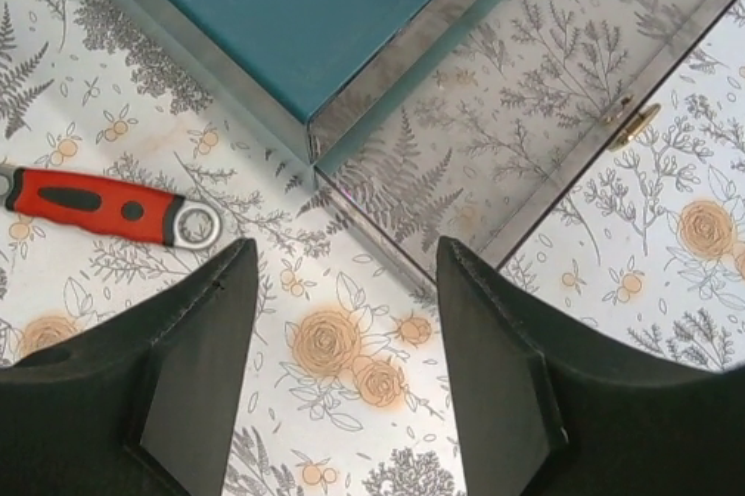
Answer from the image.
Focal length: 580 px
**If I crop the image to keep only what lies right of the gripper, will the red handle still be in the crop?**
No.

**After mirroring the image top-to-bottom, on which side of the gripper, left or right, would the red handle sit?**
Left.

